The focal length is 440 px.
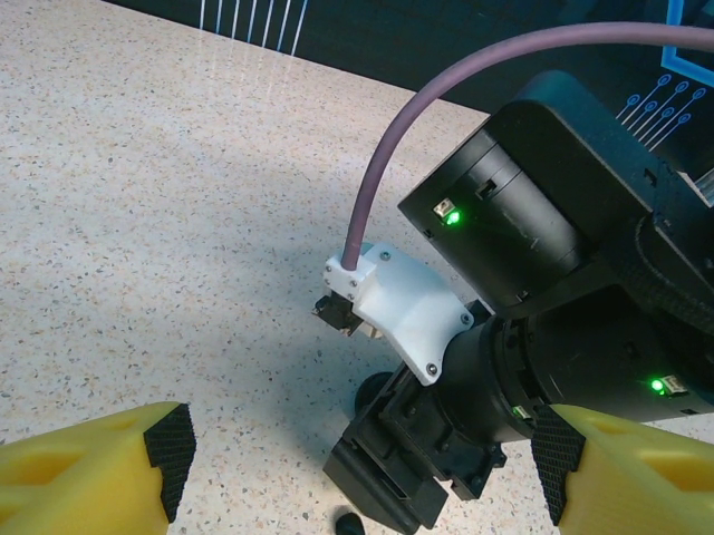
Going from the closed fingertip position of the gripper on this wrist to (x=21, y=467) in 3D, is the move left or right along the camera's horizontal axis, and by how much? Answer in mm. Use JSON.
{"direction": "left", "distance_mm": 54}

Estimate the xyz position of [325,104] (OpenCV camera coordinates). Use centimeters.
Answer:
(-3.7, -19.1, 50.9)

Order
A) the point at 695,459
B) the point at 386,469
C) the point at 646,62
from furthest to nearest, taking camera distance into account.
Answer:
the point at 646,62
the point at 386,469
the point at 695,459

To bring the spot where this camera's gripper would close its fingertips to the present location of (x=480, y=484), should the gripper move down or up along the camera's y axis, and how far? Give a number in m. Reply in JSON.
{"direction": "down", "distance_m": 0.067}

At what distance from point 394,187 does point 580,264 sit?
34.0 cm

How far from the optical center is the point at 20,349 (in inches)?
9.94

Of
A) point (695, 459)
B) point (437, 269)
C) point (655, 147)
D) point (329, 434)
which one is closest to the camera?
point (695, 459)

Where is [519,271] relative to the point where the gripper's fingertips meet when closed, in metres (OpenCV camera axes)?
(0.052, -0.033, 0.048)

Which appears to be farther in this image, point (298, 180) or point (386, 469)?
point (298, 180)

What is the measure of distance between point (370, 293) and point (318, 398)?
12.1 cm

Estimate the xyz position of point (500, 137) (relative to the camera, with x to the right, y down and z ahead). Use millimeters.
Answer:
(43, -39, 130)

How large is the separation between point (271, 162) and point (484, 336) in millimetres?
297

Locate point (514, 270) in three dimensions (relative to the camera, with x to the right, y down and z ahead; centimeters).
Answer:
(5.2, 0.1, 14.2)

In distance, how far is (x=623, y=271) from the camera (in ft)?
0.405

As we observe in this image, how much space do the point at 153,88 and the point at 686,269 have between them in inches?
17.97

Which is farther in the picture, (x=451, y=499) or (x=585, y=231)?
(x=451, y=499)

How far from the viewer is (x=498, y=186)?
0.134 meters

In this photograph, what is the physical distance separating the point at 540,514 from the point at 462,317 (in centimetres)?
18.3

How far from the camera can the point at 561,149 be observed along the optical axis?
12.3cm

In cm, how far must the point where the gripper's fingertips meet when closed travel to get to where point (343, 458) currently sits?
13.4

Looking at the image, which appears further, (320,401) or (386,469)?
(320,401)

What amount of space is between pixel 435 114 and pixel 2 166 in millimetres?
474

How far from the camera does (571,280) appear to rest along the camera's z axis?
13.6 centimetres

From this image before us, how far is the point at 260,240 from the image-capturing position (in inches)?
14.18

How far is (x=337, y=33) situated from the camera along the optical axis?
53.4cm

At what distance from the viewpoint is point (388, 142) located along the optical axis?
0.163 metres

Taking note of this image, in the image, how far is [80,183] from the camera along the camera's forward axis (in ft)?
1.089
